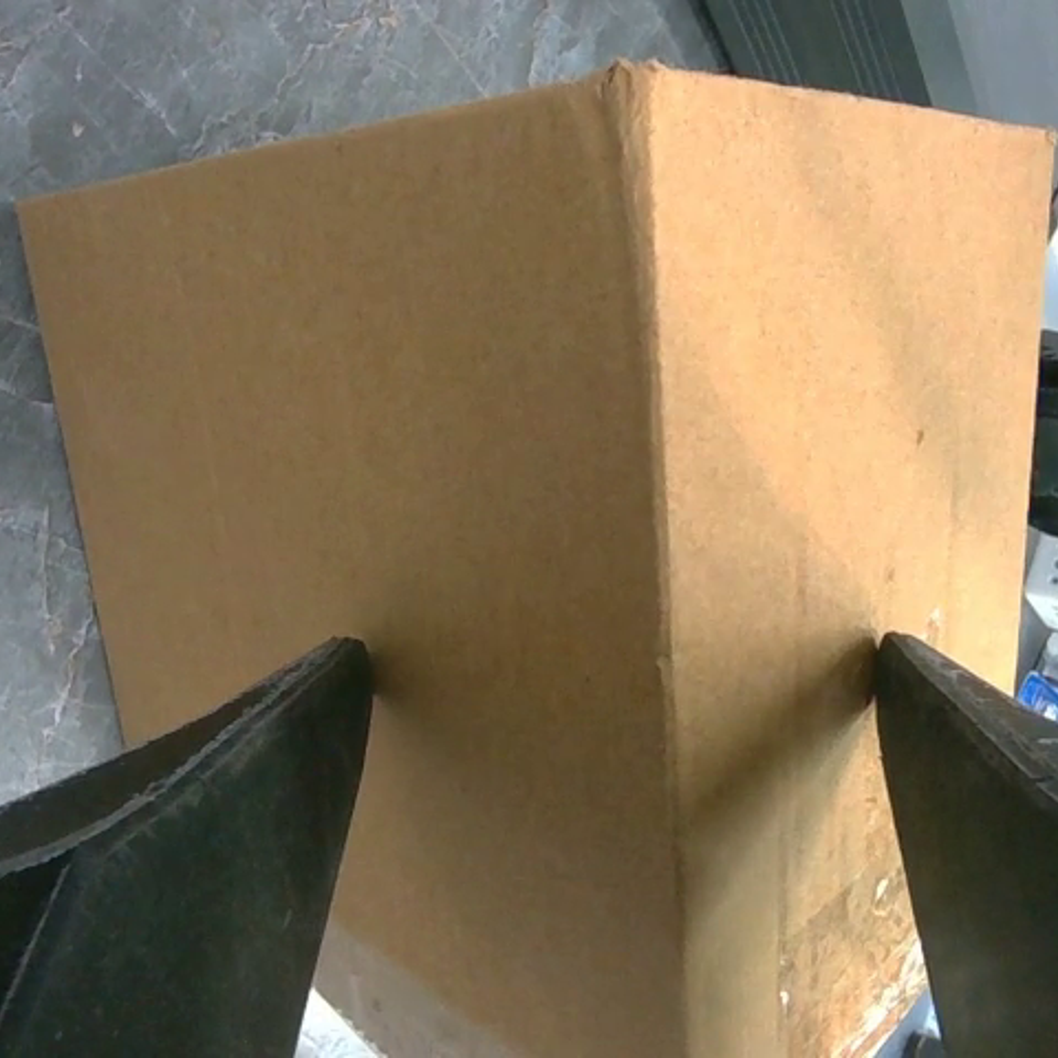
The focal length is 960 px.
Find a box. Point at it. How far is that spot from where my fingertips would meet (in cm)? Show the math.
Where the fingertips would meet: pixel (615, 651), depth ≈ 14.9 cm
Box: pixel (545, 369), depth ≈ 10.6 cm
Forward = object depth - fingertip depth = 10.6 - 14.9 = -4.3 cm
Right of the fingertips ≈ -0.7 cm
Down from the fingertips ≈ -3.7 cm
Total distance = sqrt(forward^2 + right^2 + down^2) = sqrt((-4.3)^2 + (-0.7)^2 + (-3.7)^2) = 5.7 cm
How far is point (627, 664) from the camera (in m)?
0.110
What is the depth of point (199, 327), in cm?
16.0
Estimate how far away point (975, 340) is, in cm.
15.2
